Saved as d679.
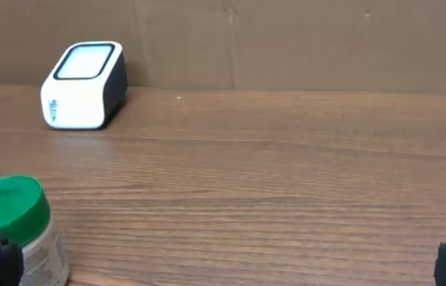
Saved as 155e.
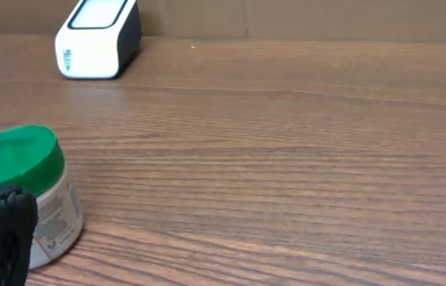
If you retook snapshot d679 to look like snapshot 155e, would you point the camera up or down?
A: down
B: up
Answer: A
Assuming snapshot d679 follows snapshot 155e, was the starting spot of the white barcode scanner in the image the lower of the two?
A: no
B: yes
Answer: A
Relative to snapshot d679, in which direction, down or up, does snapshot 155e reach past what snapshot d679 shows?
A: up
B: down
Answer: B
